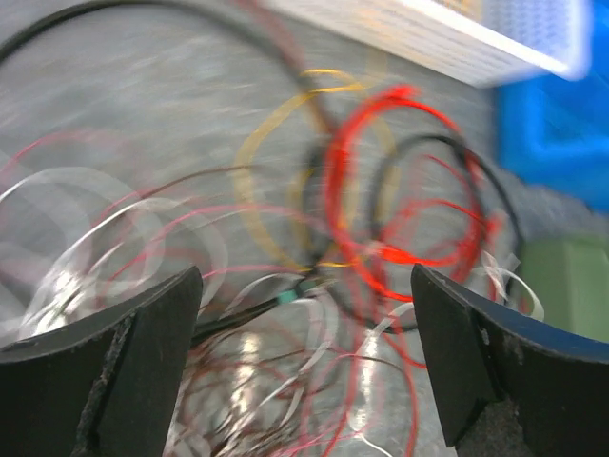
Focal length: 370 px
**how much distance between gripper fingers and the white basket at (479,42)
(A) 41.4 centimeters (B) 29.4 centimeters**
(B) 29.4 centimeters

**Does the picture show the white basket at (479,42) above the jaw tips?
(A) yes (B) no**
(A) yes

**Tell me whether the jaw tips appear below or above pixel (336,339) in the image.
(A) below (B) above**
(B) above

